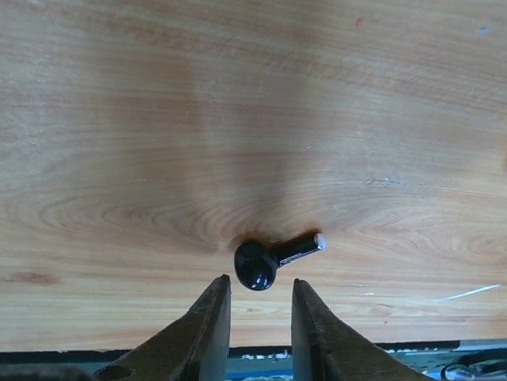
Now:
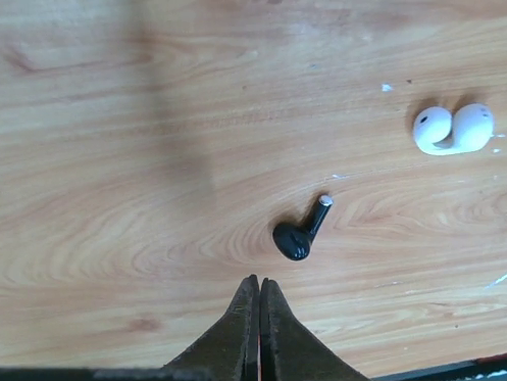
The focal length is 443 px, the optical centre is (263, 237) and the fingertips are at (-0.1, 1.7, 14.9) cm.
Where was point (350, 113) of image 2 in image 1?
[468, 112]
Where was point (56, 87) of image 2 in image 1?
out of view
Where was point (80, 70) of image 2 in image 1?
out of view
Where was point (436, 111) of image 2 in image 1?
out of view
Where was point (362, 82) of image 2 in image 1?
out of view
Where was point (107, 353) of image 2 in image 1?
out of view
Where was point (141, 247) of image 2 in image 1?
[61, 198]
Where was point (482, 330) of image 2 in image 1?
[402, 327]
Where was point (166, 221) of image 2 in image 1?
[115, 175]
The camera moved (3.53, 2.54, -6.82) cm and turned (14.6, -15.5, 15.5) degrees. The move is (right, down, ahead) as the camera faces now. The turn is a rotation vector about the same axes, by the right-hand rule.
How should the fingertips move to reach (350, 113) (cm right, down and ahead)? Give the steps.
Match in image 1: (468, 112)
Lens distortion: small
Corrected for the turn = (468, 112) rotated by (-14.6, 15.5, -15.5) degrees = (586, 144)
Shift in x = 586 - 350 = 236 px
Pixels from centre = 586 - 263 = 323 px
Depth = (focal length * move right - pixels from centre * move ahead) / shift = (443 * 3.53 - 323 * (-6.82)) / 236 = (1563.79 - (-2202.86)) / 236 = 3766.65 / 236 = 16.0 cm
Right of the camera = (x - centre x) * depth / focal length = (350 - 263) * 16.0 / 443 = 3.1 cm
Down from the camera = (y - centre y) * depth / focal length = (113 - 237) * 16.0 / 443 = -4.5 cm
Offset = (right, down, depth) - fingertips = (3.1, -4.5, 16.0) - (-0.1, 1.7, 14.9) = (3.2, -6.2, 1.1) cm
Would the fingertips close on that exact spot? no
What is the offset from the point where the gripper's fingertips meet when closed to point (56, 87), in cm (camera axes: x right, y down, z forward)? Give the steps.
Match in image 1: out of view, so can't triangulate
Estimated depth ≈ 13.4 cm
Right of the camera = (x - centre x) * depth / focal length = (56 - 263) * 13.4 / 443 = -6.3 cm
Down from the camera = (y - centre y) * depth / focal length = (87 - 237) * 13.4 / 443 = -4.5 cm
Offset = (right, down, depth) - fingertips = (-6.3, -4.5, 13.4) - (-0.1, 1.7, 14.9) = (-6.2, -6.2, -1.5) cm
Would the fingertips close on that exact spot? no
